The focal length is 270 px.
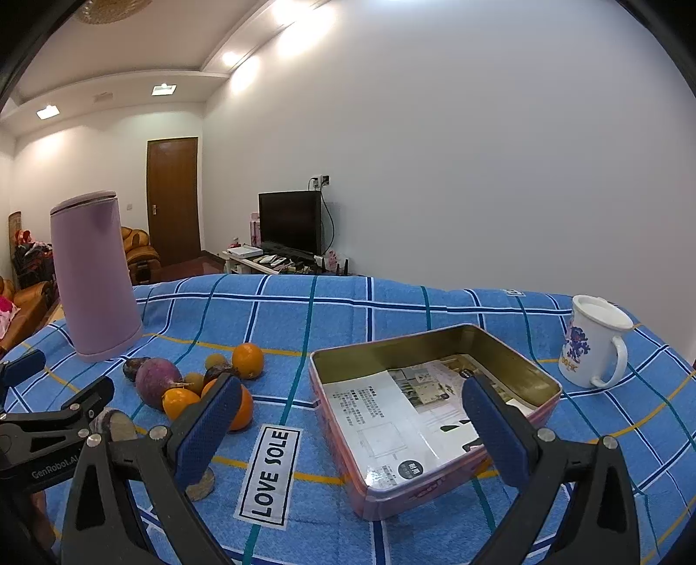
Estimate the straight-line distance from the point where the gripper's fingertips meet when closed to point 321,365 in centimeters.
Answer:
13.0

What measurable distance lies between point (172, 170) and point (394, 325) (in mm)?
4564

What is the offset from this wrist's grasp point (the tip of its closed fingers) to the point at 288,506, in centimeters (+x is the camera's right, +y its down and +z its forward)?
(-4.4, 10.5, 0.9)

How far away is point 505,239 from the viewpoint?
108.4 centimetres

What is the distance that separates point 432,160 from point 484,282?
68.8 centimetres

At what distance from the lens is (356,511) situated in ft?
0.445

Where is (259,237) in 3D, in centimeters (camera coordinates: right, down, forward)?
(-86.4, -58.1, 234.5)

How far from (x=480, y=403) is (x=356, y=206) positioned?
1680 millimetres

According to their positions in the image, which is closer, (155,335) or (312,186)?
(155,335)

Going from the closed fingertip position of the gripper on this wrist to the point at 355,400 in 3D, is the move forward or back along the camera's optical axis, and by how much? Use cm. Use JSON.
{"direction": "forward", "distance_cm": 11.5}

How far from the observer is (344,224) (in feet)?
5.734

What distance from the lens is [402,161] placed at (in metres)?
1.340

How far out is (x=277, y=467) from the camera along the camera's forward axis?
6.68 inches

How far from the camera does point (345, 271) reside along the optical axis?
162.0cm

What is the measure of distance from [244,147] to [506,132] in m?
2.603

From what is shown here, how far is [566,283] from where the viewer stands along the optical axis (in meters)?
0.916

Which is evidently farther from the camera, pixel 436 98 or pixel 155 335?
pixel 436 98

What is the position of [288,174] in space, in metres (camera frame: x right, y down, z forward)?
(-0.529, -1.055, 2.025)

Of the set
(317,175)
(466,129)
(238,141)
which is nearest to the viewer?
(466,129)

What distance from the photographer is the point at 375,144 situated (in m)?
1.419

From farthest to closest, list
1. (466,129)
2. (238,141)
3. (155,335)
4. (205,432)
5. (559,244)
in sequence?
(238,141) → (466,129) → (559,244) → (155,335) → (205,432)

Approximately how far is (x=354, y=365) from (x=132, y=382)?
0.863 feet

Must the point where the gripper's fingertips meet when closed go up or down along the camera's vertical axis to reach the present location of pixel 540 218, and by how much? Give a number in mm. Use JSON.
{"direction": "up", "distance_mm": 398}

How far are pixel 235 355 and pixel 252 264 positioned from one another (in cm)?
186.7

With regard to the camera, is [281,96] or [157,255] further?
[157,255]

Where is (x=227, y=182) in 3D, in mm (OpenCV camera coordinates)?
(-1554, -1468, 2863)

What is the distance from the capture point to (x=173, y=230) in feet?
11.554
